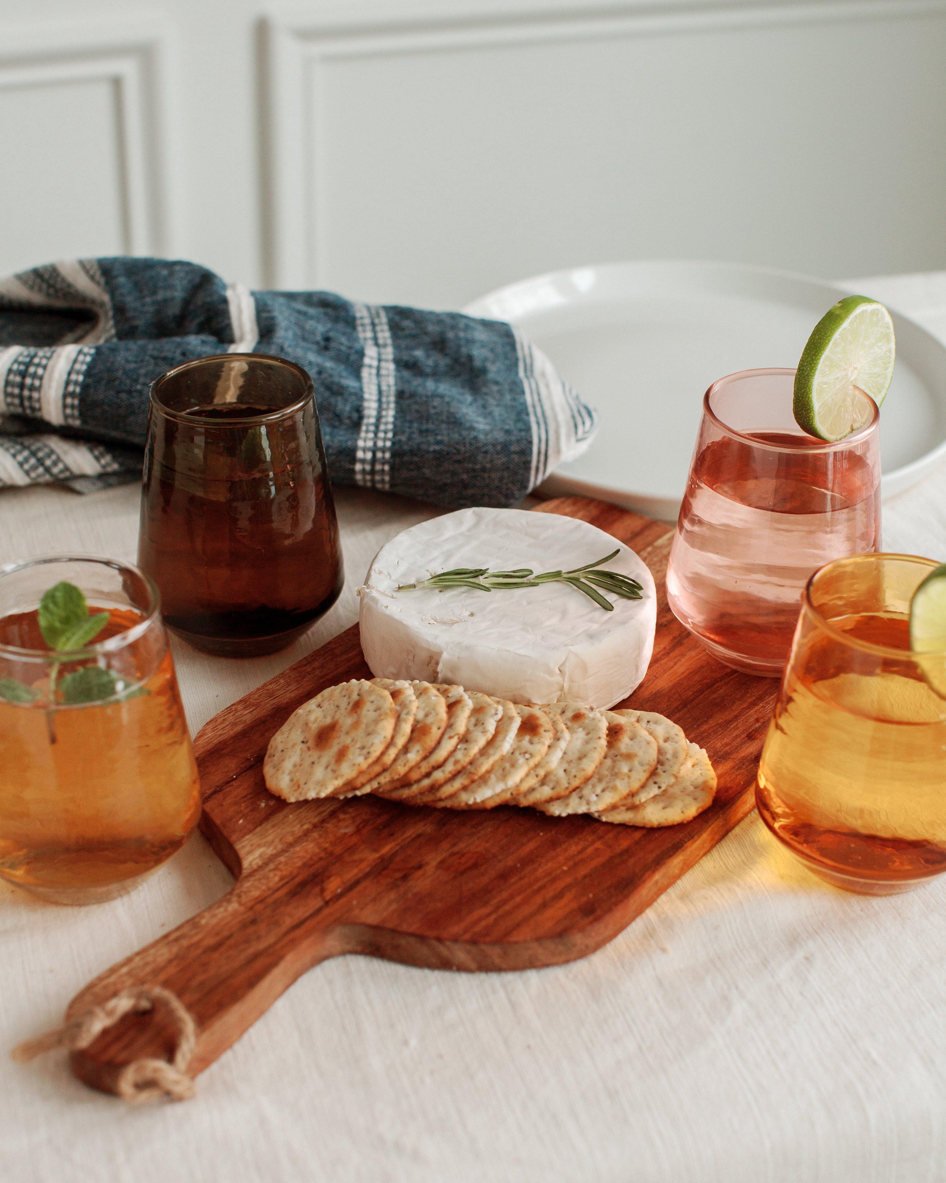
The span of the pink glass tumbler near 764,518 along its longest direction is twelve centimetres.
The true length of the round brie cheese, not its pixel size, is eleven centimetres.
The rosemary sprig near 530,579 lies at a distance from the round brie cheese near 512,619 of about three centimetres.
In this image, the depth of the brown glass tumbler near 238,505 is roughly sixty-three centimetres.
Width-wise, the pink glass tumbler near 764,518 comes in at eight centimetres.
